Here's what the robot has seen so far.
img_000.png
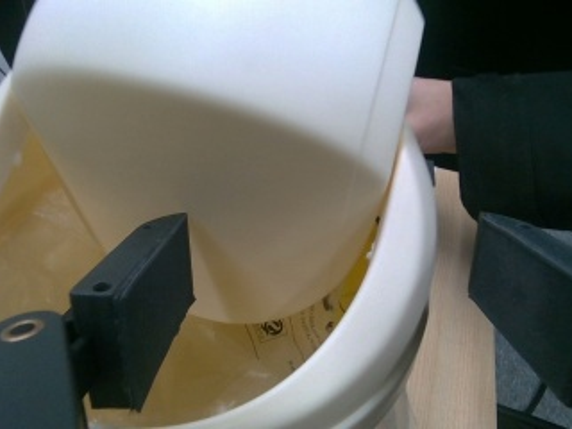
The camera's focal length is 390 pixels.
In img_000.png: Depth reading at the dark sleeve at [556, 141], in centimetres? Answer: About 22.4 cm.
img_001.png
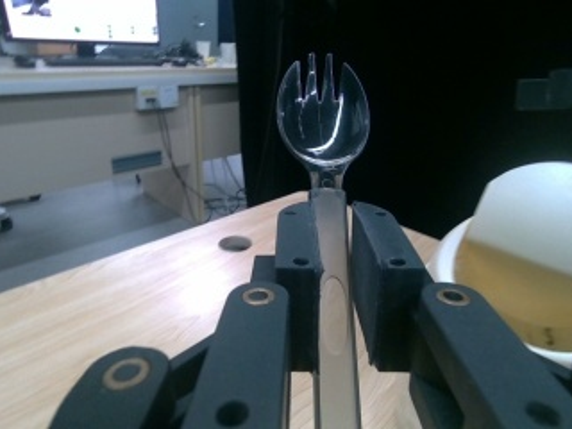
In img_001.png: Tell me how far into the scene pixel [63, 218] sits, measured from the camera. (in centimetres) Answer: I'd estimate 186.3 cm.
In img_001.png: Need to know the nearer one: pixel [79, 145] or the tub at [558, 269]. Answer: The tub at [558, 269] is nearer.
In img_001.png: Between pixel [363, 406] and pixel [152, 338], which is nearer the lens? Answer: That would be pixel [363, 406].
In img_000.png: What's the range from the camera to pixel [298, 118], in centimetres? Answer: Somewhere near 8.7 cm.
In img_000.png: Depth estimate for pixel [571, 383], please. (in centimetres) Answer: It's roughly 6.9 cm from the lens.
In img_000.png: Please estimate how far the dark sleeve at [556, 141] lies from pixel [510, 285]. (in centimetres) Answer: That's roughly 18.7 cm.
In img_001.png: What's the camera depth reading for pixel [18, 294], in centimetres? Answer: It's roughly 45.5 cm from the lens.
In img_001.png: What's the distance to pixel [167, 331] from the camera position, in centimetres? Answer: About 41.0 cm.
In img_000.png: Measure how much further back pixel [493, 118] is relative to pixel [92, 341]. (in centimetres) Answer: 17.5 cm behind.
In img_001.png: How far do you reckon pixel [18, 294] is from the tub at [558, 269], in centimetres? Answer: Straight line: 53.0 cm.
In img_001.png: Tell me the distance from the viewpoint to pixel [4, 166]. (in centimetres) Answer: About 126.9 cm.
